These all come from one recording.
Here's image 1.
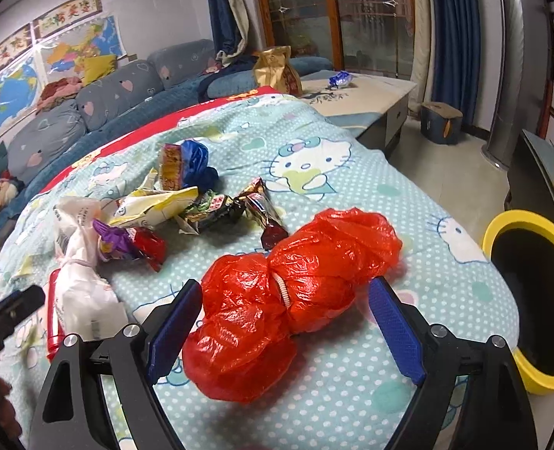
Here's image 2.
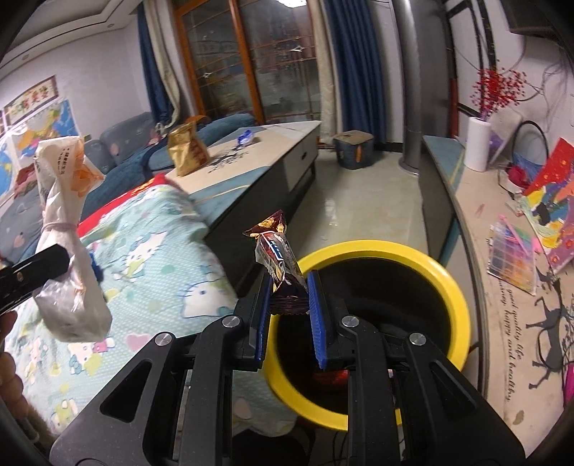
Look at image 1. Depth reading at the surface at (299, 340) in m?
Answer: 0.122
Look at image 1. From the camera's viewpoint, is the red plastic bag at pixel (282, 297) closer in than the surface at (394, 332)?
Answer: nope
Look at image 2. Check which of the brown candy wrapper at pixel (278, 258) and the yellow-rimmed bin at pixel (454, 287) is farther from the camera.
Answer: yellow-rimmed bin
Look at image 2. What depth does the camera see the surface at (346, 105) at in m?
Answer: 1.614
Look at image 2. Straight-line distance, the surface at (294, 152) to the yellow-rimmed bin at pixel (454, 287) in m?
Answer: 1.041
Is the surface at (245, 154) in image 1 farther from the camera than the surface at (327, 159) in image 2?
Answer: nope
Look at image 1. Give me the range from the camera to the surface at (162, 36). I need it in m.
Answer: 2.025
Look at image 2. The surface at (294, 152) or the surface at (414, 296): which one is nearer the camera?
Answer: surface at (414, 296)
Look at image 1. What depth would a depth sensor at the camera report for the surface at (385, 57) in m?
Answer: 1.646
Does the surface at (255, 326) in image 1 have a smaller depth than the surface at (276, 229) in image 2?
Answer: yep
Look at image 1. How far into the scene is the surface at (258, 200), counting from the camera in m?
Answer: 0.195
